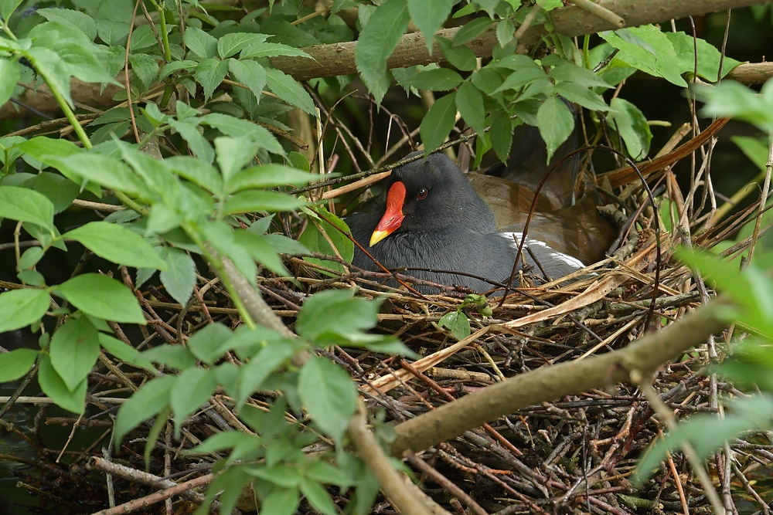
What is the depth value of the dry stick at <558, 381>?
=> Looks like 0.553 metres.
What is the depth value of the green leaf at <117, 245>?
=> Looks like 0.564 metres.
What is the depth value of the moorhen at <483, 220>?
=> Looks like 0.927 metres.
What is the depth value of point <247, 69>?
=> Looks like 0.711 metres.
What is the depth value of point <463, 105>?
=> Looks like 0.689 metres.
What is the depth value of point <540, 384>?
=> Looks like 0.555 metres.
